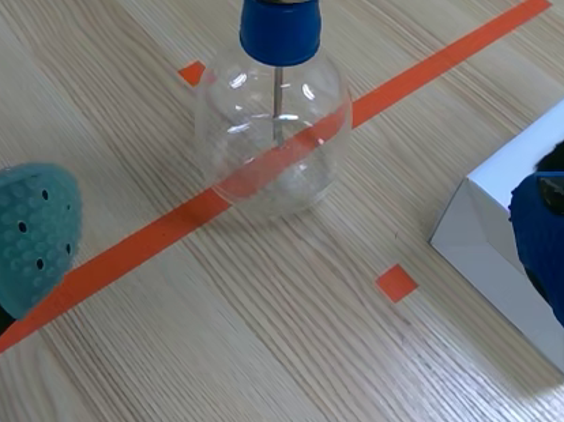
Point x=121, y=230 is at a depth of 34.0 cm.
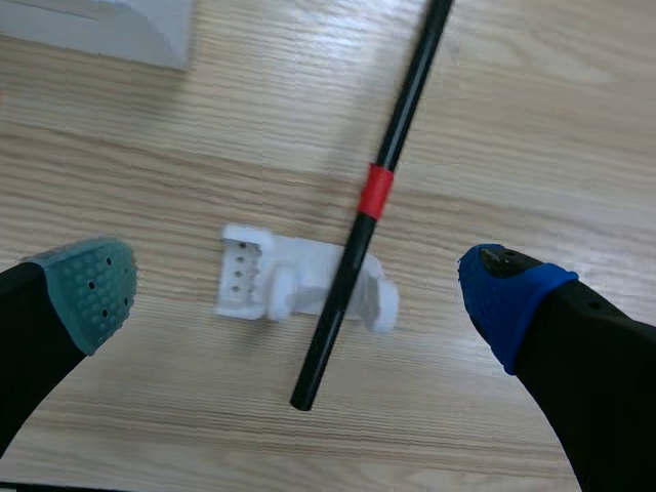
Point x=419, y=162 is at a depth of 23.0 cm.
